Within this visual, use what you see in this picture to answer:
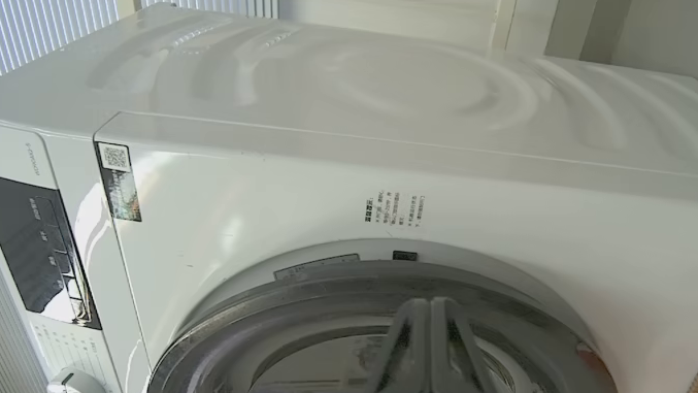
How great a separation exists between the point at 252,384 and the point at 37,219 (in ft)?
0.758

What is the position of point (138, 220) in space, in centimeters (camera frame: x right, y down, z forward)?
(-17.1, 2.1, 44.1)

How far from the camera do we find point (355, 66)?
626mm

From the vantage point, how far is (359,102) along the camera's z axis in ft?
1.688

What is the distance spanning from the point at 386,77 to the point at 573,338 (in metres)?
0.349

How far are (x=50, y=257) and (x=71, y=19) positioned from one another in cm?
98.9

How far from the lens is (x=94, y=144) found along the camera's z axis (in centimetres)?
41.7

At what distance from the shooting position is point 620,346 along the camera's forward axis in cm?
44.9

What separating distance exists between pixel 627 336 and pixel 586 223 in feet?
0.466

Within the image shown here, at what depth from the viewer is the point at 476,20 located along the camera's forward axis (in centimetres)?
126.3

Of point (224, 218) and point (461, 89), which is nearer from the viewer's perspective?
point (224, 218)

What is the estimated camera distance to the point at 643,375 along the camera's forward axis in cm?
46.5

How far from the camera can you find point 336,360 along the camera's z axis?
0.473 m

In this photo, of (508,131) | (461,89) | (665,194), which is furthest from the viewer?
(461,89)

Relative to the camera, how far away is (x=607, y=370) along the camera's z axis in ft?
1.374

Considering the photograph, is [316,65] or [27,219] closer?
[27,219]

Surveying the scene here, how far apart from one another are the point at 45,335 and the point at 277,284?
0.911 feet

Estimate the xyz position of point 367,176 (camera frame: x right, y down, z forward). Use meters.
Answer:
(0.015, -0.014, 0.399)

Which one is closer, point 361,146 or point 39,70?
point 361,146

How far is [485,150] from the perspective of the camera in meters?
0.435

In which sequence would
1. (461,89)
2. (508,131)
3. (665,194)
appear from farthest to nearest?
1. (461,89)
2. (508,131)
3. (665,194)

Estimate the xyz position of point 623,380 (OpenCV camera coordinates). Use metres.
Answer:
(0.281, 0.186, 0.469)

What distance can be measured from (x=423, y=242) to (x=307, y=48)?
354 mm
